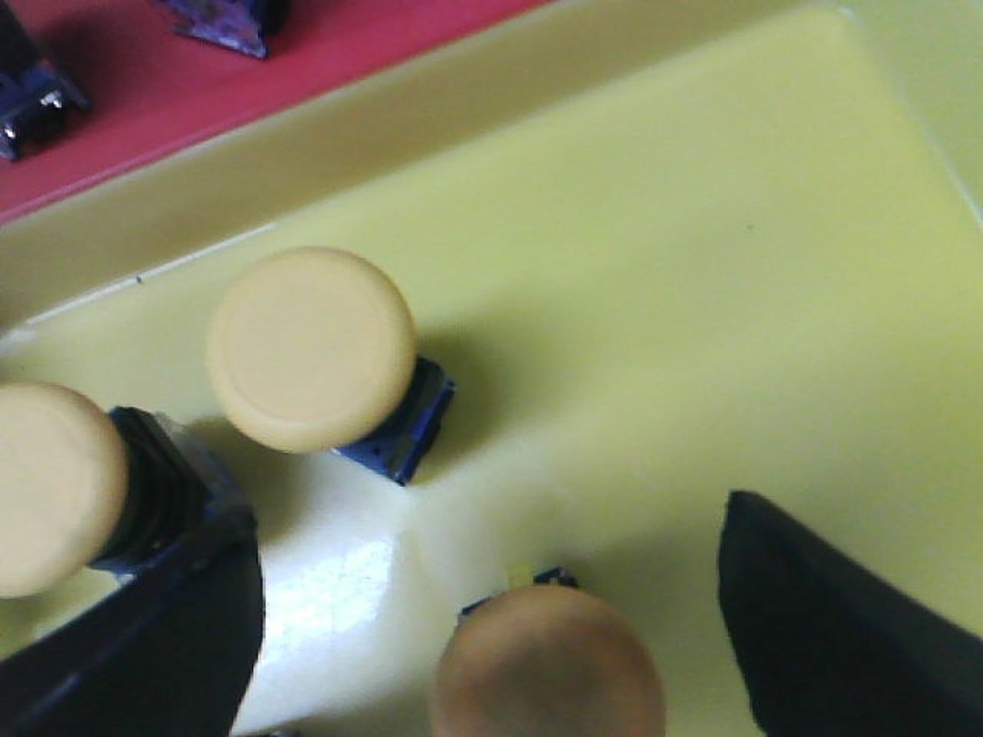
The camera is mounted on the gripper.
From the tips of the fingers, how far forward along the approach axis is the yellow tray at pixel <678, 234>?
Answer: 5 in.
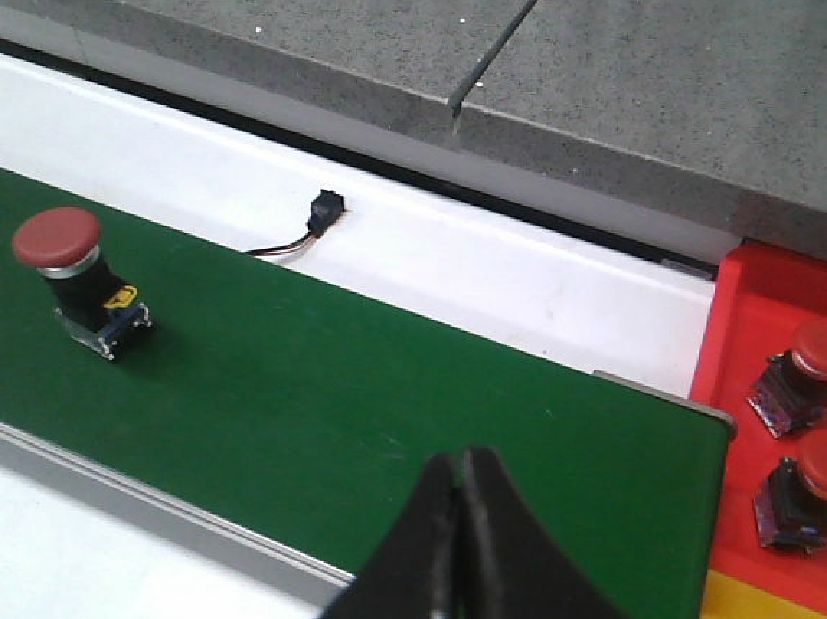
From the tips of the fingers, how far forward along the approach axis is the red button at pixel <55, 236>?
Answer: 8 in.
